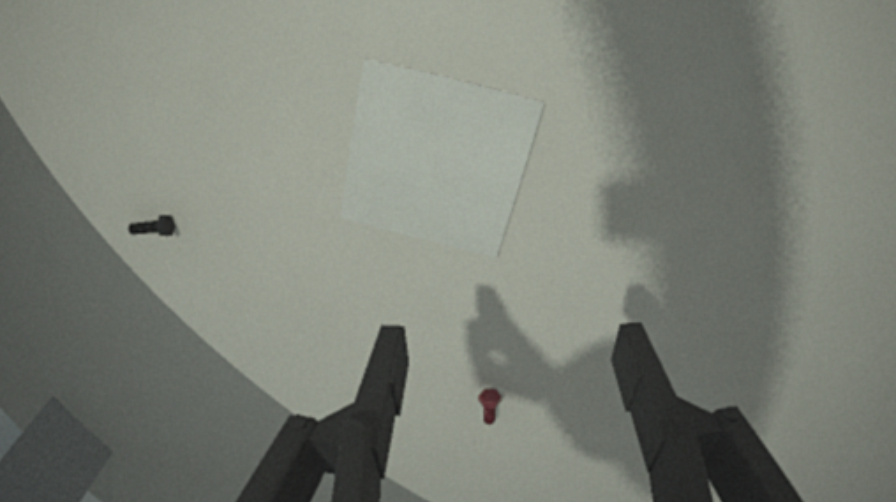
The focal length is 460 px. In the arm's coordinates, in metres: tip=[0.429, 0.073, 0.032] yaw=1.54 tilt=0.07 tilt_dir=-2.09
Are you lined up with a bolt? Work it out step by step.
Bolt: pixel (489, 404)
Spot straight below the gripper: (513, 221)
Gap right in the picture ≈ -0.009 m
Gap up in the picture ≈ -0.117 m
Picture right, in the arm's axes = (cos(yaw), sin(yaw)) = (cos(1.54), sin(1.54)) = (0.031, 1.000)
Picture up, in the arm's axes = (-sin(yaw), cos(yaw)) = (-1.000, 0.031)
Move = gap right × picture right + gap up × picture up = -0.009 × (0.031, 1.000) + (-0.117) × (-1.000, 0.031) = (0.117, -0.013) m
Goal = tip + move = (0.429, 0.073) + (0.117, -0.013) = (0.546, 0.060) m
Length of the move = √(0.117² + (-0.013)²) = 0.118 m
Lined up (within 0.02 m)? 0.118 ≥ 0.02, so no
